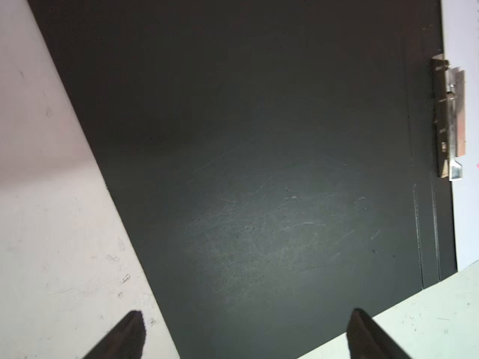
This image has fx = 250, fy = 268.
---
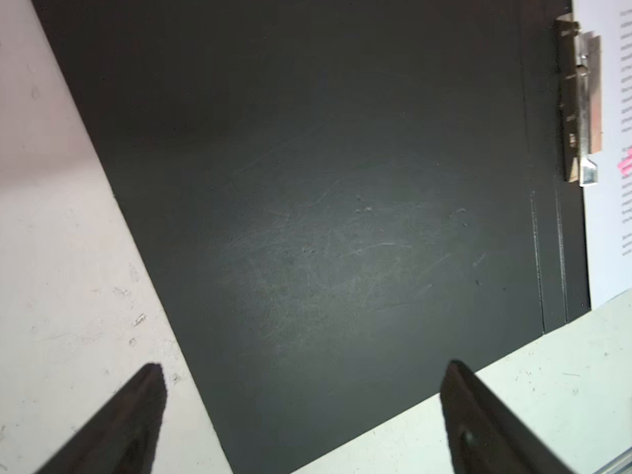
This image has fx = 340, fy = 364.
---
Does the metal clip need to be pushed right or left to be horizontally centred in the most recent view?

left

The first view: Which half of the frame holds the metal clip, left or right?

right

